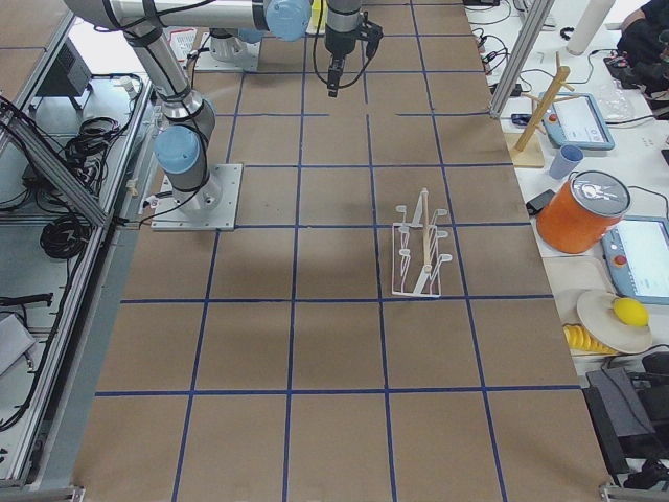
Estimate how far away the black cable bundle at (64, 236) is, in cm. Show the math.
Physical size: about 21.9 cm
Edges: (54, 256), (74, 216)
Size in the image = sqrt((74 - 54)^2 + (256 - 216)^2) = 45 px
Focal length: about 390 px
Distance = focal length * physical size / size in the image = 390 * 21.9 / 45 = 189.8 cm
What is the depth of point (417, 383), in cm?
95.2
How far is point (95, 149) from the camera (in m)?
2.194
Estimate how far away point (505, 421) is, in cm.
90.8
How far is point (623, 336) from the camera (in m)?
1.041
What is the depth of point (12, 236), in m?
1.928
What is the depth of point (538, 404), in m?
0.926
